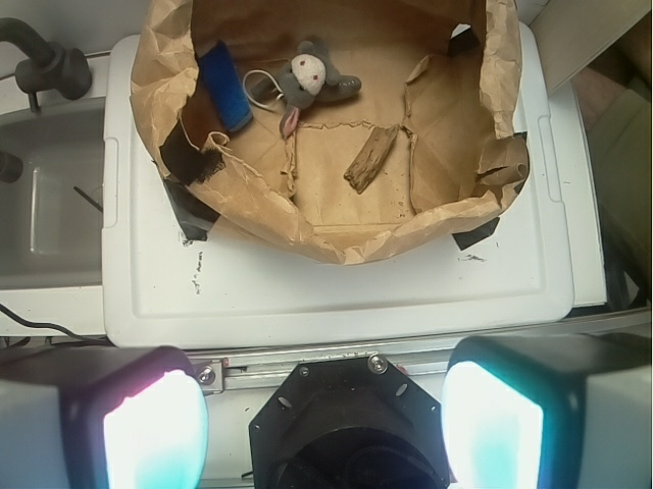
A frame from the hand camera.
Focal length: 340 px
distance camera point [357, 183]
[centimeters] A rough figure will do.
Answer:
29
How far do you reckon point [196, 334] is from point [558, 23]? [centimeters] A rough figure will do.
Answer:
40
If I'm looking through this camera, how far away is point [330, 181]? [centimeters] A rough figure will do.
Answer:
29
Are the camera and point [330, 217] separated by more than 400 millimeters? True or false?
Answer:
False
